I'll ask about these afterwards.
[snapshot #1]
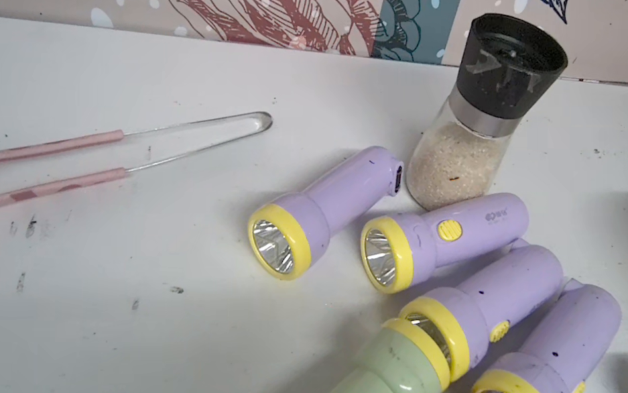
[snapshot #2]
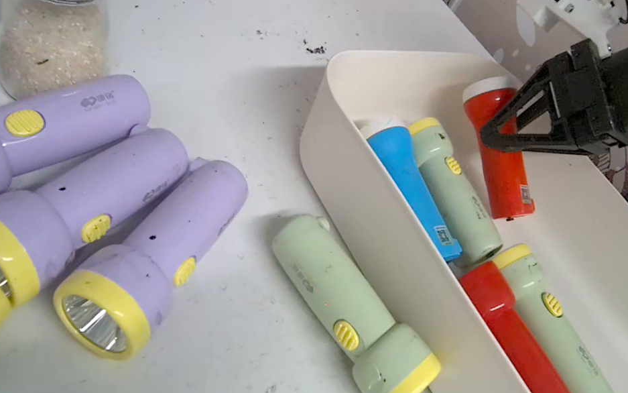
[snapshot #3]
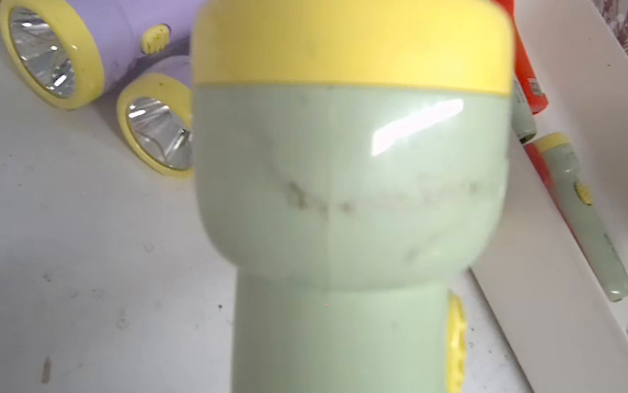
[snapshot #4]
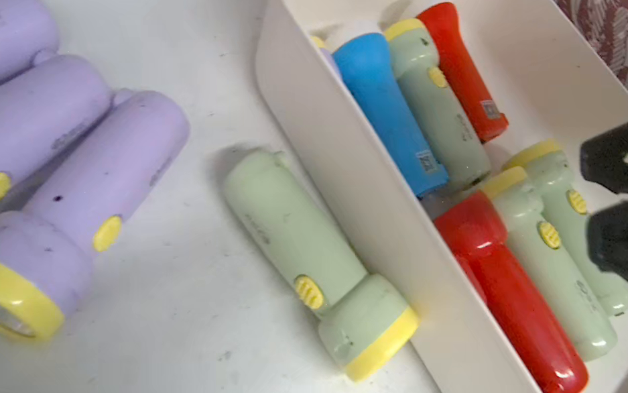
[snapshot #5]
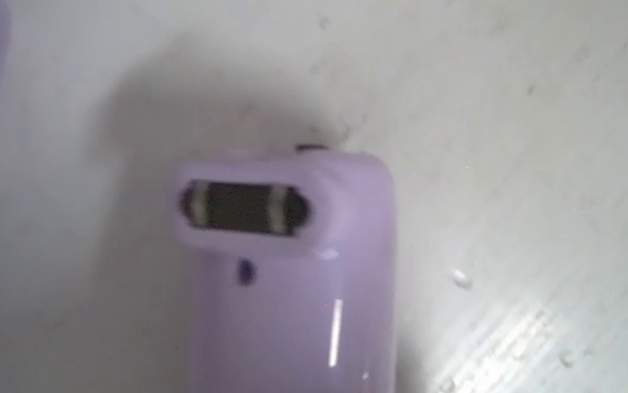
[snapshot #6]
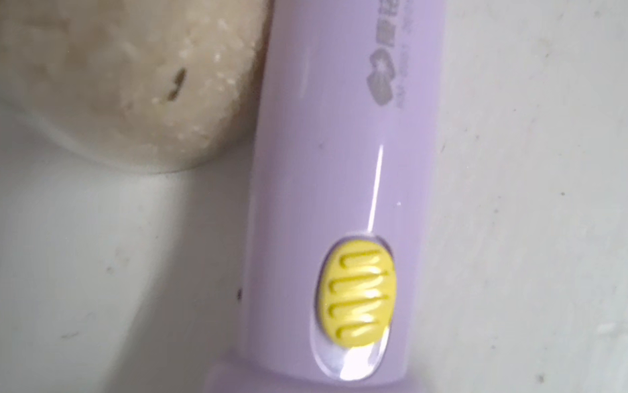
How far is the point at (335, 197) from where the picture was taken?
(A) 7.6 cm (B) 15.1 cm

A

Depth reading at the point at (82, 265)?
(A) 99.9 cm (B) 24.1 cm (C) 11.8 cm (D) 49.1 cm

C

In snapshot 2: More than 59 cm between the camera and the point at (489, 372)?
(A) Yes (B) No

B

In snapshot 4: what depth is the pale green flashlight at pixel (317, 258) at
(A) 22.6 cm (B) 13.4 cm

A

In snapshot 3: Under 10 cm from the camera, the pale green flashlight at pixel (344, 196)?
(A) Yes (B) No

A

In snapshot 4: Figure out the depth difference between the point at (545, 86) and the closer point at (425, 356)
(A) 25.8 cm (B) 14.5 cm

B

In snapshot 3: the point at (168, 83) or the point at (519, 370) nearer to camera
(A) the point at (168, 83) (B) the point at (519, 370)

A

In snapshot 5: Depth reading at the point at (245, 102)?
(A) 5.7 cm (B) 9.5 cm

B

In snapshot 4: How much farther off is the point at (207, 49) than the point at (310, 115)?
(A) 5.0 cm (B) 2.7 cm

A

